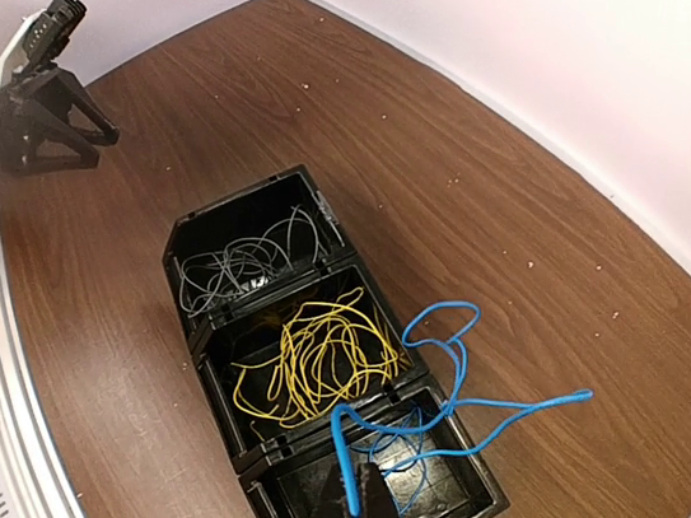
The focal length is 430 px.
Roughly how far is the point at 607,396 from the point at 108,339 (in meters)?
0.532

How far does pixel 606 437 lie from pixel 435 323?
21.1cm

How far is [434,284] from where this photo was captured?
0.439 meters

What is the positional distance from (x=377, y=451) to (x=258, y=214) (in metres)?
0.260

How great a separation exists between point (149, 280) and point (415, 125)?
1.288 feet

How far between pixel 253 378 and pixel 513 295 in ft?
0.901

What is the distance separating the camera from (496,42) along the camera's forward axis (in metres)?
0.522

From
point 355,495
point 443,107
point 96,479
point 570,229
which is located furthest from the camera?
point 443,107

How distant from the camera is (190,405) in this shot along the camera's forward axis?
15.34 inches

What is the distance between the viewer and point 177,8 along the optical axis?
75.6 cm

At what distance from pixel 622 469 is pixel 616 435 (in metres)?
0.035

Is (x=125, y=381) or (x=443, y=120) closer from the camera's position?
(x=125, y=381)

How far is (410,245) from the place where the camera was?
1.526ft

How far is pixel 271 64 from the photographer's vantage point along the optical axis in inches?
25.80

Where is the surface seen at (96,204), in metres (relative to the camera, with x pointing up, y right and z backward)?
(0.075, -0.349, -0.532)

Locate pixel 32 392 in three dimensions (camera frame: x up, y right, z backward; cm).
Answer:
(-15.7, -36.6, -39.6)

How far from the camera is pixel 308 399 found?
383 millimetres

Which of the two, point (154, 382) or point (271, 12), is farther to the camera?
point (271, 12)

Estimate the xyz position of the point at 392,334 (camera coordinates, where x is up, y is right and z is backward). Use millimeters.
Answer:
(-59, 37, -336)

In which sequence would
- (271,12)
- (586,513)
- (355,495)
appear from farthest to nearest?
(271,12)
(586,513)
(355,495)

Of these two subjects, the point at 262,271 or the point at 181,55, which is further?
the point at 181,55

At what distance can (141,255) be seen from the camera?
18.97 inches

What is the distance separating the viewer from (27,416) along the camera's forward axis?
381 mm
